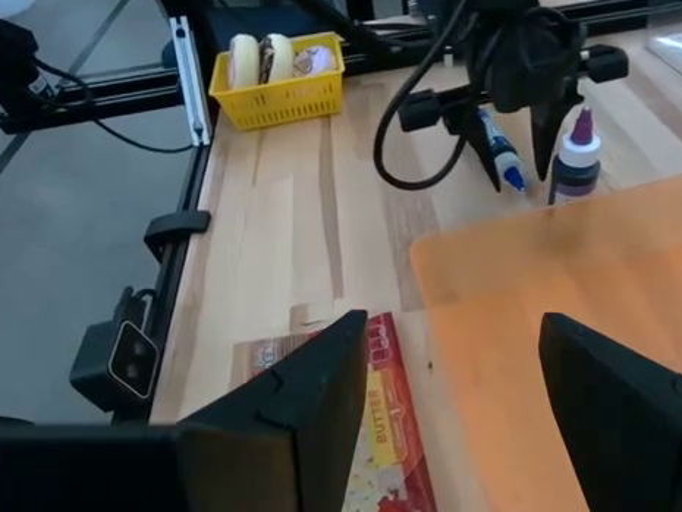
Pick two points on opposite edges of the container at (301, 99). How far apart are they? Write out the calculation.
Real size ≈ 14.8 cm
Edges: (213, 95), (343, 70)
Size in the image = √((343 - 213)² + (95 - 70)²) = 132 px
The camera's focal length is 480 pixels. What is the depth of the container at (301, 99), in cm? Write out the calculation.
Depth = focal length × real size / size in the image = 480 × 14.8 / 132 = 53.8 cm
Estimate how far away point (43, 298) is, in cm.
161.1
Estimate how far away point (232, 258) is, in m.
0.427
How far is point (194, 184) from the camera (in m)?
0.512
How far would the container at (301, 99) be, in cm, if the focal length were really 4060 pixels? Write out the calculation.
Depth = focal length × real size / size in the image = 4060 × 14.8 / 132 = 455.2 cm
